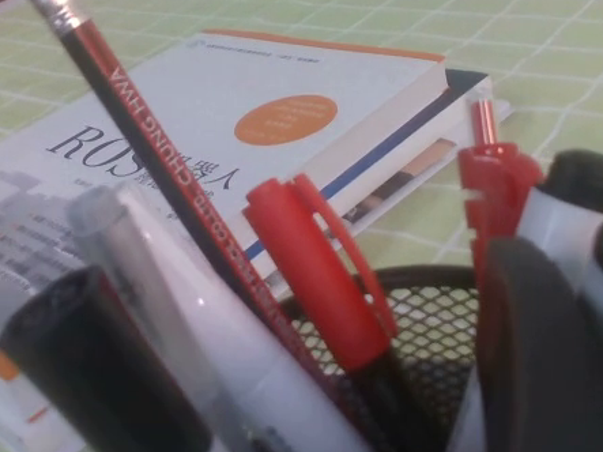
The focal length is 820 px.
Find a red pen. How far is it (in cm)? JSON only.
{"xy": [357, 330], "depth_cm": 16.1}
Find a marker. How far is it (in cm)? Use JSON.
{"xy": [112, 411], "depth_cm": 10.7}
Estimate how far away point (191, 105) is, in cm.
44.0
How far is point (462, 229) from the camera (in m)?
0.35
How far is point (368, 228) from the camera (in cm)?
36.5
